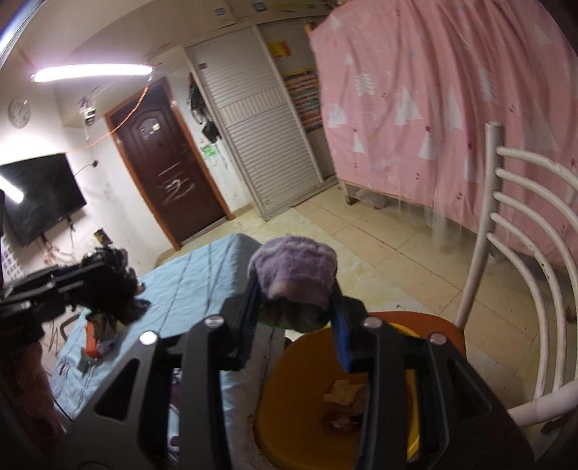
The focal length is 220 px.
Input: How far is the purple cloth wad at [292, 271] from me, looking through this camera? Tell me briefly.
Output: 9.9 cm from the camera.
Input: How far is the spot at pixel [138, 90] from me, looking through this camera? Tell me briefly.
Output: 179.2 cm from the camera.
Input: How far is the spot at pixel [440, 210] from me, looking through this camera? Tell me briefly.
Output: 96.3 cm from the camera.
